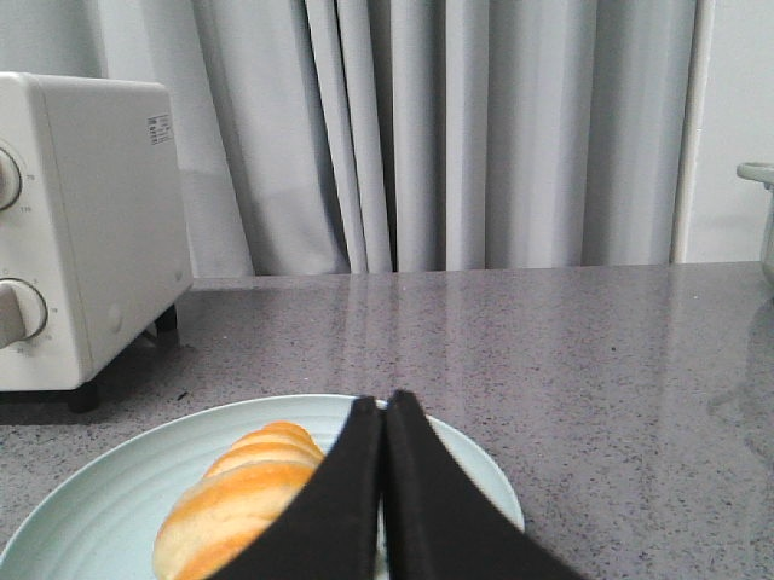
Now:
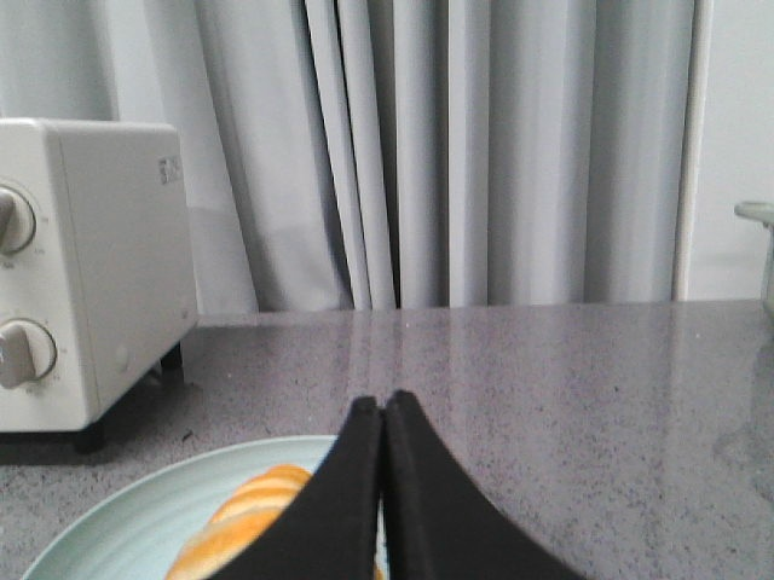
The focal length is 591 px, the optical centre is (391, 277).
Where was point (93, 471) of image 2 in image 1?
[88, 430]
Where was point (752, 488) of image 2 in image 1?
[748, 444]
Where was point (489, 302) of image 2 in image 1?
[486, 264]
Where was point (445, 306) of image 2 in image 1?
[442, 269]
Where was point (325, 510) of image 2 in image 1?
on the gripper
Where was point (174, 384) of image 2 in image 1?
[169, 346]
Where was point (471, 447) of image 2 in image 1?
[467, 406]
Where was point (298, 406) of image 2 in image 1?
[294, 367]
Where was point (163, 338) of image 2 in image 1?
[157, 300]
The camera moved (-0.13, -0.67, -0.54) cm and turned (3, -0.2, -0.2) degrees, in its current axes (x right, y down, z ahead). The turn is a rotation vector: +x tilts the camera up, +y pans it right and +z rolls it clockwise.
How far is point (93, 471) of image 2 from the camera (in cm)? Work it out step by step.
Match in image 1: (88, 430)
Lens distortion: small
Corrected for the turn = (88, 430) rotated by (-3, 0.2, 0.2) degrees = (85, 462)
Parallax in y = 462 − 471 = -9 px, too small to triangulate
Depth by eye ≈ 35.8 cm
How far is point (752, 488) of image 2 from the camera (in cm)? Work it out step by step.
Match in image 1: (748, 444)
Lens distortion: small
Corrected for the turn = (748, 444) rotated by (-3, 0.2, 0.2) degrees = (756, 480)
Parallax in y = 480 − 488 = -8 px, too small to triangulate
Depth by eye ≈ 32.1 cm
